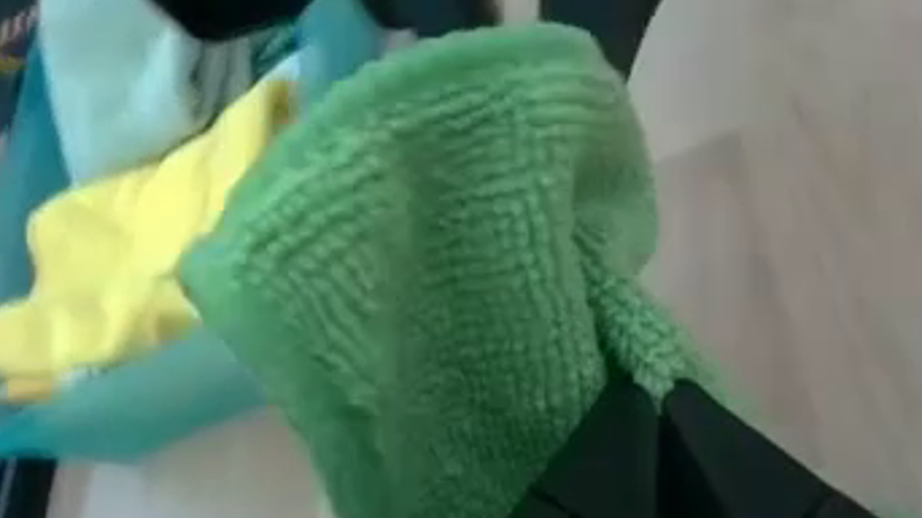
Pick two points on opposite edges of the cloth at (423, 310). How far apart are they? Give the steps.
Actual size ≈ 5.8 cm
Edges: (276, 402), (647, 173)
Apparent size = √((647 - 276)² + (402 - 173)²) = 436 px
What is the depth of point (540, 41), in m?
0.11
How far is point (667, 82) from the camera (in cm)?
34.6
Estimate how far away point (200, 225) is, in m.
0.35
